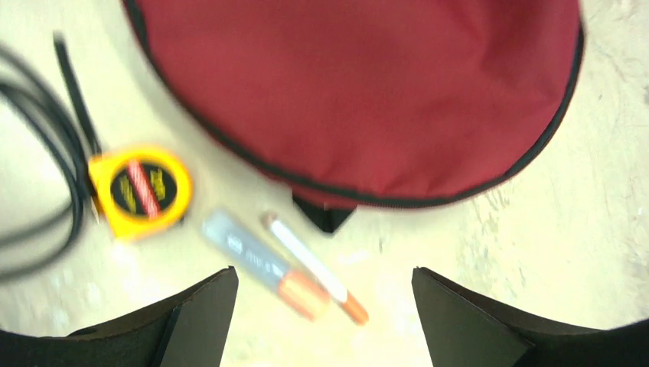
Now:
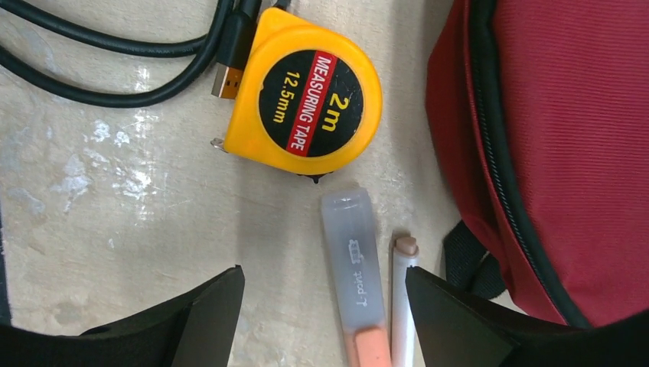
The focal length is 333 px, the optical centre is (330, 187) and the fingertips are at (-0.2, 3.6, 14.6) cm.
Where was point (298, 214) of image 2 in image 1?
[196, 247]
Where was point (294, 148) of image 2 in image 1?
[153, 217]
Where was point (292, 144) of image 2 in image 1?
[150, 216]
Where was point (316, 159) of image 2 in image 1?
[169, 213]
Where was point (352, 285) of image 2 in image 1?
[252, 262]
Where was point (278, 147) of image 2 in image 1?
[145, 222]
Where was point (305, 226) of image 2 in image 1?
[205, 250]
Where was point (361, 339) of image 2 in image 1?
[283, 289]
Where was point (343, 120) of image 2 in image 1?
[166, 184]
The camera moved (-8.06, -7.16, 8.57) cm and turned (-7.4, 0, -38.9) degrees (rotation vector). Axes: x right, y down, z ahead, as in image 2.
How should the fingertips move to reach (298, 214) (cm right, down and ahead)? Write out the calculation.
Same point in image 1: (196, 247)
Lens distortion: small
Without the rotation = (196, 247) rotated by (7.4, 0, 38.9) degrees = (202, 109)
Disparity in y = 109 - 214 = -105 px
Pixels from centre = 109 - 187 = -78 px
Depth = (focal length * move down - pixels from centre * move ahead) / disparity = (333 * (-7.16) - (-78) * 8.57) / (-105) = (-2384.28 - (-668.46)) / (-105) = -1715.82 / (-105) = 16.3 cm
Right of the camera = (x - centre x) * depth / focal length = (298 - 330) * 16.3 / 333 = -1.6 cm
Down from the camera = (y - centre y) * depth / focal length = (214 - 187) * 16.3 / 333 = 1.3 cm
Offset = (right, down, depth) - fingertips = (-1.6, 1.3, 16.3) - (-0.2, 3.6, 14.6) = (-1.4, -2.3, 1.7) cm
Between the fingers? no
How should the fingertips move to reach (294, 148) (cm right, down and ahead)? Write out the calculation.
Same point in image 1: (153, 217)
Lens distortion: small
Without the rotation = (153, 217) rotated by (7.4, 0, 38.9) degrees = (185, 57)
Disparity in x = 185 - 294 = -109 px
Pixels from centre = 185 - 330 = -145 px
Depth = (focal length * move right - pixels from centre * move ahead) / disparity = (333 * (-8.06) - (-145) * 8.57) / (-109) = (-2683.98 - (-1242.65)) / (-109) = -1441.33 / (-109) = 13.2 cm
Right of the camera = (x - centre x) * depth / focal length = (294 - 330) * 13.2 / 333 = -1.4 cm
Down from the camera = (y - centre y) * depth / focal length = (148 - 187) * 13.2 / 333 = -1.5 cm
Offset = (right, down, depth) - fingertips = (-1.4, -1.5, 13.2) - (-0.2, 3.6, 14.6) = (-1.2, -5.1, -1.4) cm
Between the fingers? no
